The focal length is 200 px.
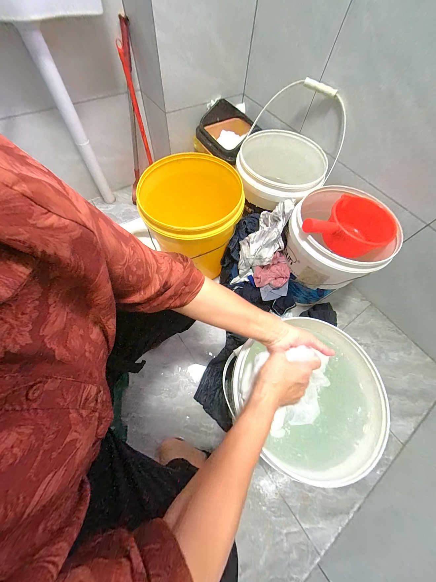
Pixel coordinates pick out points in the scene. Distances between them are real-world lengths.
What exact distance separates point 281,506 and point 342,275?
2.182ft

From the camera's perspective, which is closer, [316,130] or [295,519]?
[295,519]

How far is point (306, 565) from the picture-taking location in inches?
19.79

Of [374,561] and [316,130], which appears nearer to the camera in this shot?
[374,561]

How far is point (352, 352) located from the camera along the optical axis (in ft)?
1.464

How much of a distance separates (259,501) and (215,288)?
0.650 metres

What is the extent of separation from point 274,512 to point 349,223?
0.868 metres

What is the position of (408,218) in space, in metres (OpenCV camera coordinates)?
(0.567, -0.215, 0.599)

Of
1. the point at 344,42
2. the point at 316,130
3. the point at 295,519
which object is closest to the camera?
the point at 344,42

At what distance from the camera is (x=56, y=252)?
15.2cm

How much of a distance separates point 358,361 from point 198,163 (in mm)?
719

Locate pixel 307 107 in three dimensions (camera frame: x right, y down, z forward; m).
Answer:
(0.294, -0.600, 0.660)

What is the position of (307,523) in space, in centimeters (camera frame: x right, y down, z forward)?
(24.2, 63.0, 54.4)

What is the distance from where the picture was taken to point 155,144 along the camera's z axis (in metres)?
0.916

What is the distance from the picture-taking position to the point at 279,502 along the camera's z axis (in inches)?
22.24

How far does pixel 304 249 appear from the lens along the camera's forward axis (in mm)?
569

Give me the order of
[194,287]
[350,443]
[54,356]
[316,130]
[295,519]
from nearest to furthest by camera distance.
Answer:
[54,356]
[194,287]
[350,443]
[295,519]
[316,130]

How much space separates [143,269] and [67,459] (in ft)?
0.626

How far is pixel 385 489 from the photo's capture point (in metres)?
0.571

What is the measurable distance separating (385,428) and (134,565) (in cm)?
43.8

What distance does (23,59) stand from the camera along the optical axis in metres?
0.531

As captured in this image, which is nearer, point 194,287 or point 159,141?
point 194,287

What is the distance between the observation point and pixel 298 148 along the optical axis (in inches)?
28.18
